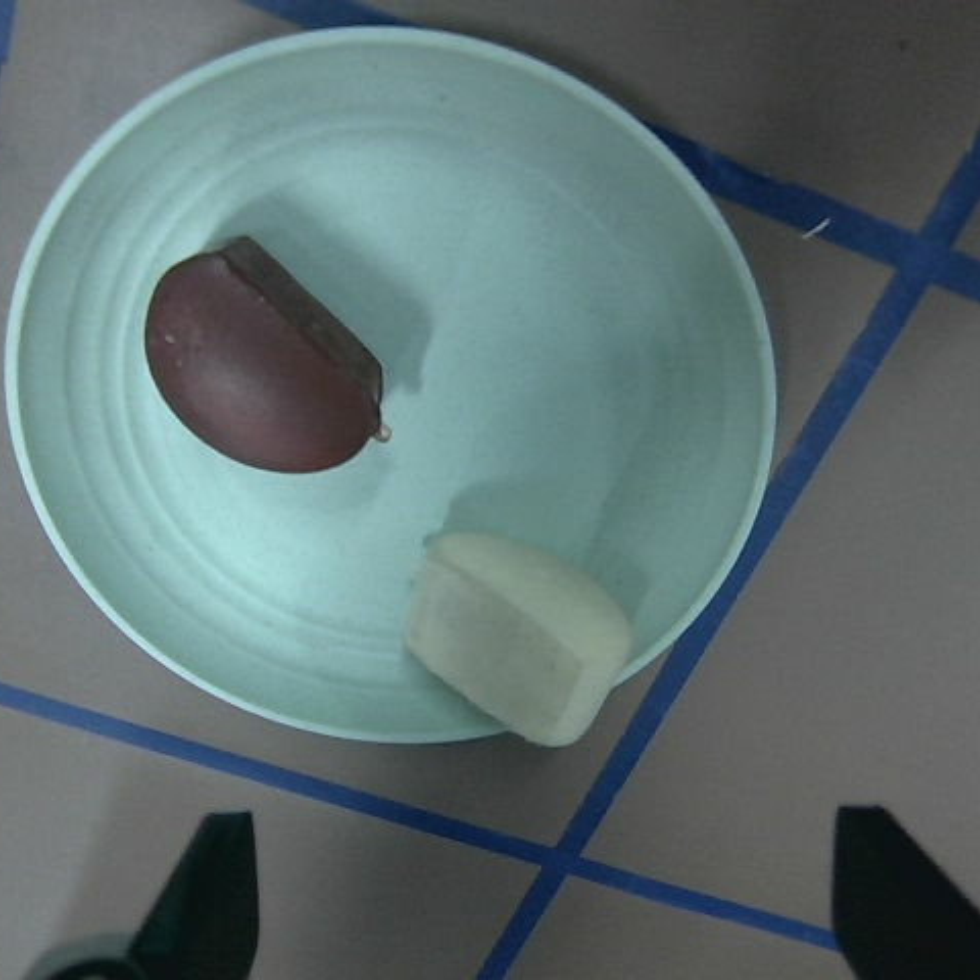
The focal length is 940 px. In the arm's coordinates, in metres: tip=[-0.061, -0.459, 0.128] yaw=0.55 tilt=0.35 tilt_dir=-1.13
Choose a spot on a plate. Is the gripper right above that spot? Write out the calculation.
Plate: pixel (548, 290)
Spot straight below the gripper: (524, 493)
Gap right in the image ≈ 0.004 m
Gap up in the image ≈ 0.061 m
Image right, in the arm's axes = (cos(yaw), sin(yaw)) = (cos(0.55), sin(0.55)) = (0.853, 0.523)
Image up, in the arm's axes = (-sin(yaw), cos(yaw)) = (-0.523, 0.853)
Move = gap right · image right + gap up · image up = 0.004 · (0.853, 0.523) + 0.061 · (-0.523, 0.853) = (-0.028, 0.054) m
Target = tip + move = (-0.061, -0.459) + (-0.028, 0.054) = (-0.089, -0.405) m
Length of the move = √((-0.028)² + 0.054²) = 0.061 m
Lined up (within 0.02 m)? 0.061 ≥ 0.02, so no
